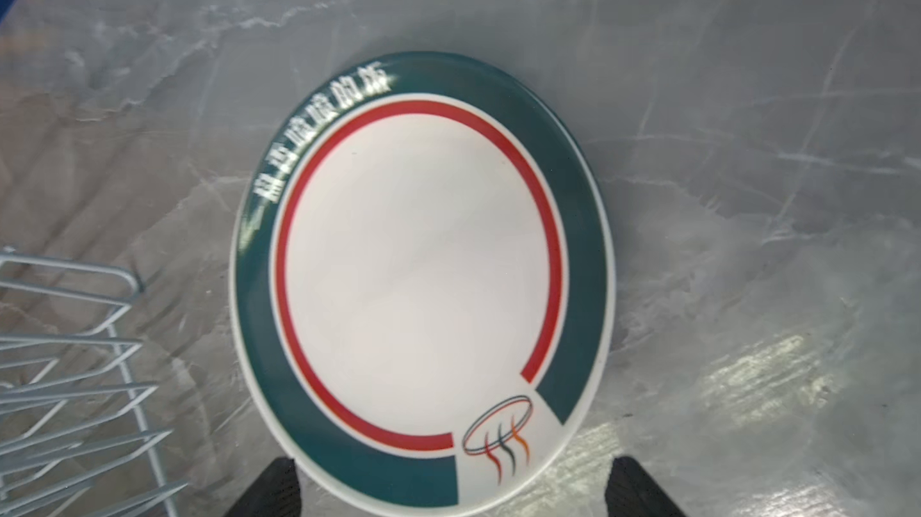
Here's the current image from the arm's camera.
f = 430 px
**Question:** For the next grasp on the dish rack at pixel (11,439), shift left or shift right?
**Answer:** It's left for the dish rack at pixel (11,439).

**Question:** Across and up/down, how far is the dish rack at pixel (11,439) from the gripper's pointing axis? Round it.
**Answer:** Shift 30 cm to the left and 16 cm down.

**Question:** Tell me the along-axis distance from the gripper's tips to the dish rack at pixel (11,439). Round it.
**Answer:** 14 cm in the pointing direction.

